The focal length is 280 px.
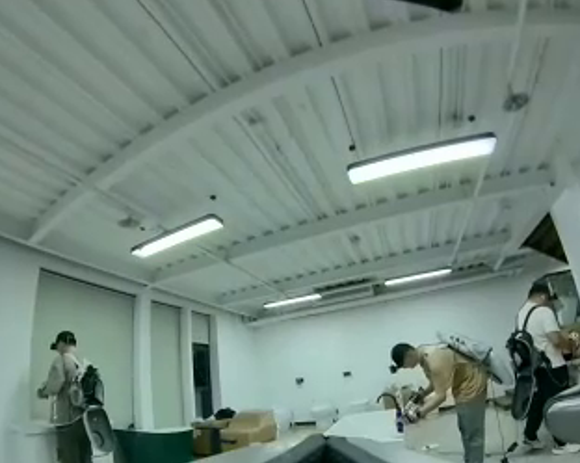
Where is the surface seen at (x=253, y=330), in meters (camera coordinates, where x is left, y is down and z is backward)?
(0.746, 1.920, -5.333)

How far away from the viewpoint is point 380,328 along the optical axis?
4532mm

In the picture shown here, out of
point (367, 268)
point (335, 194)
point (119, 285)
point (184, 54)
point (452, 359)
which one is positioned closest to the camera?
point (184, 54)

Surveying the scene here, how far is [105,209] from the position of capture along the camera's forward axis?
8.710 ft

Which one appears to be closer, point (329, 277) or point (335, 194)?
point (335, 194)

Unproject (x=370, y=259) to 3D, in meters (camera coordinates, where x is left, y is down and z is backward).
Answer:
(-1.277, 0.416, -4.348)

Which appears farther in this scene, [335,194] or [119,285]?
[119,285]

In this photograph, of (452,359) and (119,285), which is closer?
(452,359)

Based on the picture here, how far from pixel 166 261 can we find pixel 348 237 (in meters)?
2.526

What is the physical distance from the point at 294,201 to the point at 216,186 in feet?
2.580

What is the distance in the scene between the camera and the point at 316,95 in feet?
6.193

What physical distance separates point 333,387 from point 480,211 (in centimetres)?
371.6

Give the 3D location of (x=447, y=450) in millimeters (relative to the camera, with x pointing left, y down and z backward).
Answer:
(-1757, 2389, -2225)

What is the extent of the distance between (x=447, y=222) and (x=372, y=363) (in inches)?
105.99

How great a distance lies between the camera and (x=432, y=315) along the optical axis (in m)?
4.328

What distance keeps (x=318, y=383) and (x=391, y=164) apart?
4069mm

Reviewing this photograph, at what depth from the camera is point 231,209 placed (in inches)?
116.65

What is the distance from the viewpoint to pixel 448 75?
1689 mm

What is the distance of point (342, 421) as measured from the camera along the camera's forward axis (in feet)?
8.210

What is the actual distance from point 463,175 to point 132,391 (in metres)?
4.887

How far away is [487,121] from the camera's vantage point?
6.549 feet

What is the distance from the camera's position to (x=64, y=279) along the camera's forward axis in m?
3.019

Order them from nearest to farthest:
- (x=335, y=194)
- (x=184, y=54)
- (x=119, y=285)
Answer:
(x=184, y=54), (x=335, y=194), (x=119, y=285)
